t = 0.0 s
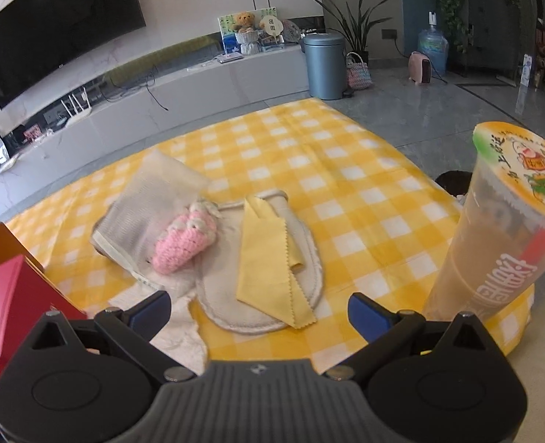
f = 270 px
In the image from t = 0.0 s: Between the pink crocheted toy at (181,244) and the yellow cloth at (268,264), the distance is 0.087 m.
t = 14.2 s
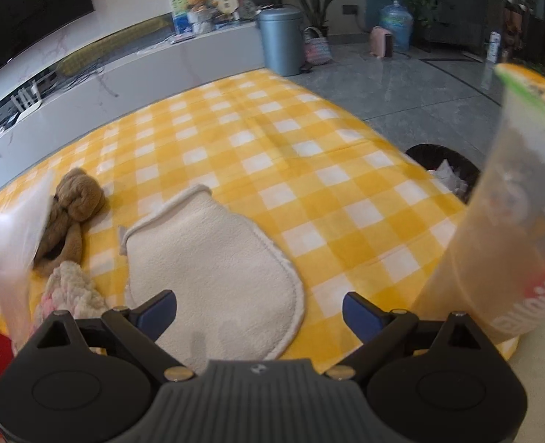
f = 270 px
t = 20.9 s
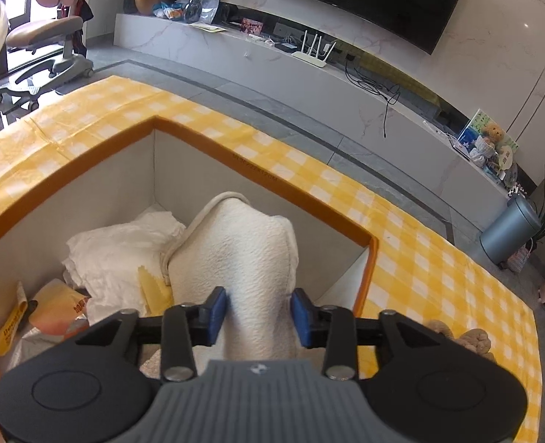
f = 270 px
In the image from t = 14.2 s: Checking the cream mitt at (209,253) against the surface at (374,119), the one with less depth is the cream mitt at (209,253).
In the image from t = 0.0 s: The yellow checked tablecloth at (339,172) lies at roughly 0.377 m from the camera.
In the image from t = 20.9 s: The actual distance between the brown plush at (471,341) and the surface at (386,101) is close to 1.394 m.
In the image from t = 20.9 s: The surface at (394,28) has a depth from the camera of 1.124 m.
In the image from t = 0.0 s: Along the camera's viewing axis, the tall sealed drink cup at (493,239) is 0.109 m out.
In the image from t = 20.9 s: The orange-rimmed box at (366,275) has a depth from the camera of 0.175 m.
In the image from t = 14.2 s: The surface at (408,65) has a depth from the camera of 1.558 m.
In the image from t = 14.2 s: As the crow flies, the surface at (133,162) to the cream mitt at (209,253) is 0.202 m.
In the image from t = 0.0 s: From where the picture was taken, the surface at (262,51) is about 1.497 m away.
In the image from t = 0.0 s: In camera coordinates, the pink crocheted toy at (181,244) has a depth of 0.255 m.
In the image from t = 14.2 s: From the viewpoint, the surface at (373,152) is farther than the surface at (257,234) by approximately 0.060 m.
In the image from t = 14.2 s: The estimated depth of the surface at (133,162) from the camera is 0.327 m.
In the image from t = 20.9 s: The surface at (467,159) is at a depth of 1.269 m.
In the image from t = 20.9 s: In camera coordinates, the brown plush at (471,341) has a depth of 0.248 m.
